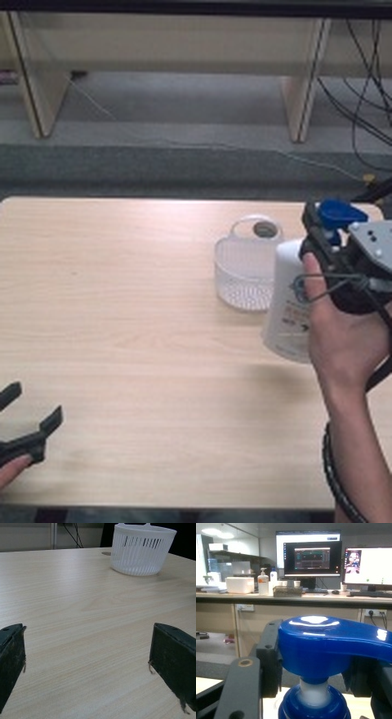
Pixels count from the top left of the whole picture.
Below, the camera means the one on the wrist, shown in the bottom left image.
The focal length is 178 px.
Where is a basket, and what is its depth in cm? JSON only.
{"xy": [141, 547], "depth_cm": 38.4}
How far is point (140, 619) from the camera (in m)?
0.263
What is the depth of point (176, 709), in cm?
14.9
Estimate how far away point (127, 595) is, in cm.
33.0
